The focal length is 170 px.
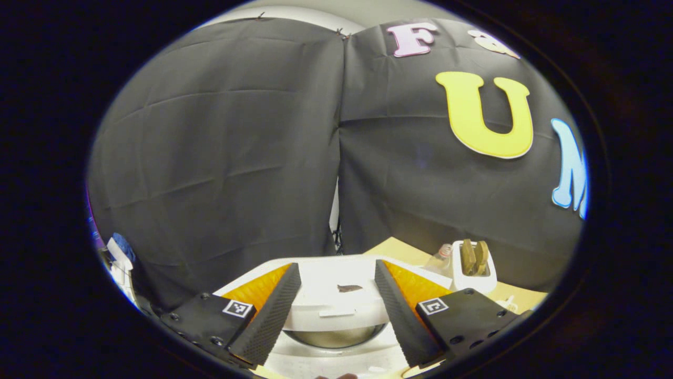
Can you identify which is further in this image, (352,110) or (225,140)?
(352,110)

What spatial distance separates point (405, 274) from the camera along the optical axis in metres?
0.110

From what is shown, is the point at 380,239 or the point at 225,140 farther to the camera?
the point at 380,239

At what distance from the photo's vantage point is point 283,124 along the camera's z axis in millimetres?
487

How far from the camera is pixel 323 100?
1.703 ft

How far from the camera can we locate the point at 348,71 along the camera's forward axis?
52.2cm

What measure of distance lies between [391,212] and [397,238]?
0.388ft

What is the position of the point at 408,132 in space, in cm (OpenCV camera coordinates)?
(23.3, -21.9, 46.4)

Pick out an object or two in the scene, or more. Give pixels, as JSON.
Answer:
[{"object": "bare metal pot", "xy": [336, 337]}]

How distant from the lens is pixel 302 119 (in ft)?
1.675

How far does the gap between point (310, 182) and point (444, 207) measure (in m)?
0.458

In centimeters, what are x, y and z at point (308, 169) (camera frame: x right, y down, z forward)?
(-9.2, -9.3, 57.3)

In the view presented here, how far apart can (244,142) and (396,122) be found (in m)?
0.491

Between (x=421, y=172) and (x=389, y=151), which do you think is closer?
(x=421, y=172)

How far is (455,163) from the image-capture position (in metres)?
0.374

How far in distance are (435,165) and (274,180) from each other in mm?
506

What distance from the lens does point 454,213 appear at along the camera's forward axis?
1.326ft

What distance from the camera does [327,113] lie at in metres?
0.540
